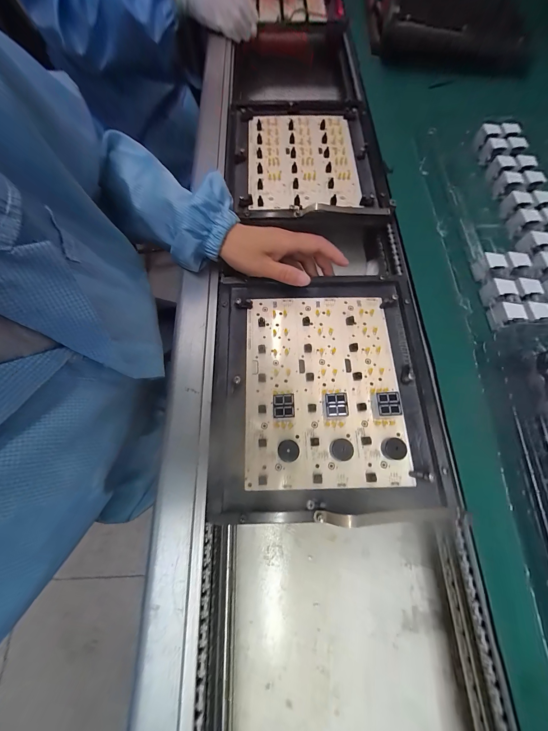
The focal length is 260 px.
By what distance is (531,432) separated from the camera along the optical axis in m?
0.242

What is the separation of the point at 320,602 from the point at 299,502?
0.544ft

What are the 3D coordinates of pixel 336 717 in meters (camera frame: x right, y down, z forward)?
(0.067, 0.374, 0.273)

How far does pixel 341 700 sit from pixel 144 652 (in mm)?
236

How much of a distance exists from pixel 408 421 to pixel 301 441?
0.116 meters

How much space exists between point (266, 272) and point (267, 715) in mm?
476

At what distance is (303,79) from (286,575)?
37.03 inches

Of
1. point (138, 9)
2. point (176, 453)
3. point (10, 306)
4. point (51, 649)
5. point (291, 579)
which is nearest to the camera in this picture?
point (10, 306)

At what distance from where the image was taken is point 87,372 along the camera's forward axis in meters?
0.211

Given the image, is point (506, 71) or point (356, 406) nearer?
point (356, 406)

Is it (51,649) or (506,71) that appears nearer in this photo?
(506,71)

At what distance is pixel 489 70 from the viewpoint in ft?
1.694

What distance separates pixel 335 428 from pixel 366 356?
9.1 centimetres

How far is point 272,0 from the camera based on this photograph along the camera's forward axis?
53.6 centimetres

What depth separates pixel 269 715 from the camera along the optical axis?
272 mm

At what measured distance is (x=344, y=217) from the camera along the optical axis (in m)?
0.361

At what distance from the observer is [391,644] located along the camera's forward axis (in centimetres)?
29.5

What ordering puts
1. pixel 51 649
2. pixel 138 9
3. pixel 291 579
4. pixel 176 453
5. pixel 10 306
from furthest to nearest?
pixel 51 649 > pixel 138 9 > pixel 291 579 > pixel 176 453 > pixel 10 306

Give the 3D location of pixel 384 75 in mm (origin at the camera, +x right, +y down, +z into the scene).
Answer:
(223, -584, 519)

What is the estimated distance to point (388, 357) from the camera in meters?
0.299

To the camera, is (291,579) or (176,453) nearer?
(176,453)

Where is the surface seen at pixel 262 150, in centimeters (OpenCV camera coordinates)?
(-1.8, -33.6, 40.1)

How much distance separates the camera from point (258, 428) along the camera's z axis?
0.885 ft
